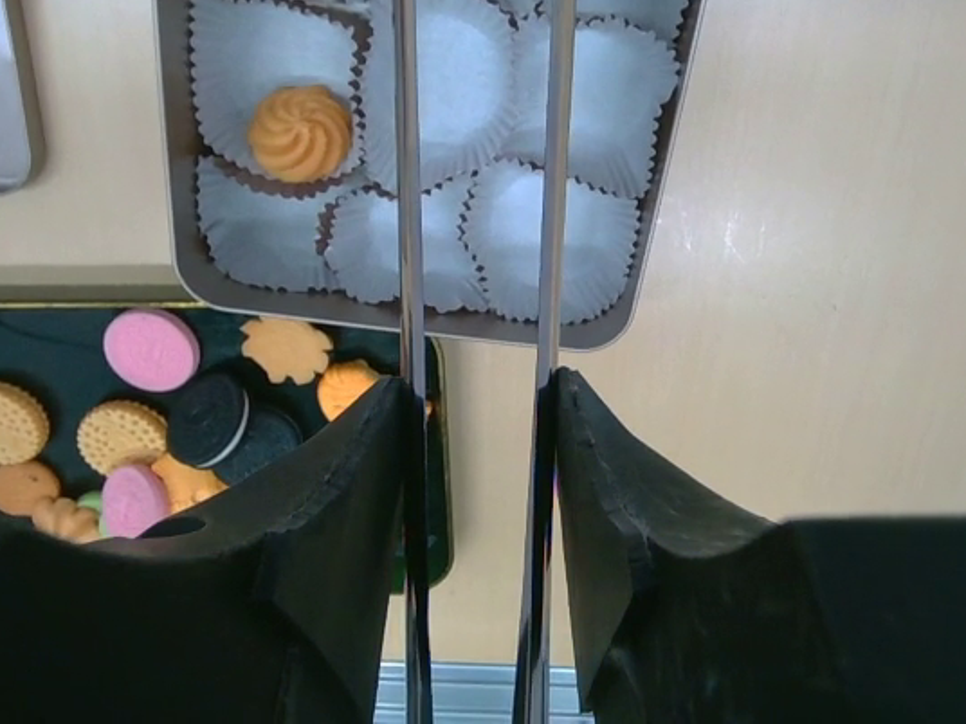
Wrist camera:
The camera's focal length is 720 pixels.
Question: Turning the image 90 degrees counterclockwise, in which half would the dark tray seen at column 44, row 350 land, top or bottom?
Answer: bottom

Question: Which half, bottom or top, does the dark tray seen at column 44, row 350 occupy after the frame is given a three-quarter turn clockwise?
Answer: bottom

